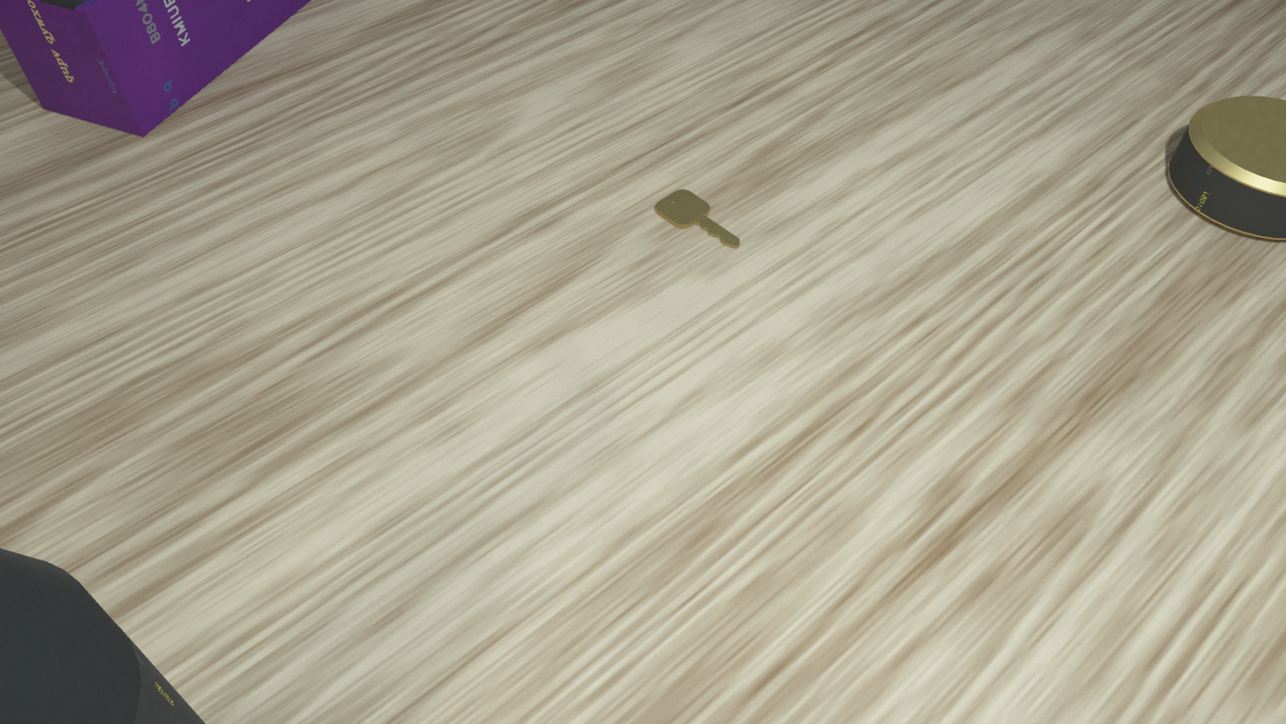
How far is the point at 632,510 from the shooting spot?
1.283 ft

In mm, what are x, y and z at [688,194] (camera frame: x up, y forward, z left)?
(89, 517, -24)

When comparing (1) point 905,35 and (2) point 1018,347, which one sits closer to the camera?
(2) point 1018,347

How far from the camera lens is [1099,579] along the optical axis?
14.64 inches

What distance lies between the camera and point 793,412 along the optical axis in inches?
16.70

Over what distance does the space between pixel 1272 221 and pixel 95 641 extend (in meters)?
0.53

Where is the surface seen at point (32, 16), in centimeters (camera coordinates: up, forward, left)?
(18.2, 51.2, 32.2)

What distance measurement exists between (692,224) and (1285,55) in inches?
16.30

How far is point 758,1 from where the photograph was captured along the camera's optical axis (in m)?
0.66

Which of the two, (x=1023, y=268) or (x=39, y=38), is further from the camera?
(x=39, y=38)

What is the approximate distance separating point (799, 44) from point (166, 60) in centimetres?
37.8

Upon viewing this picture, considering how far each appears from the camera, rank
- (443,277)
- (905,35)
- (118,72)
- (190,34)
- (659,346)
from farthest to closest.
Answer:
(905,35) → (190,34) → (118,72) → (443,277) → (659,346)

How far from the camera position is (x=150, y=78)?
54.5cm

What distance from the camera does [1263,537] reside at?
0.38 metres

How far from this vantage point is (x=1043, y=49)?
2.027 feet

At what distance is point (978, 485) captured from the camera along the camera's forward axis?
1.311ft

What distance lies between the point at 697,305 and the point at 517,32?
26.8 centimetres

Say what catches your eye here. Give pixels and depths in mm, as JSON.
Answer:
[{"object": "key", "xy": [693, 214], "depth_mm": 506}]
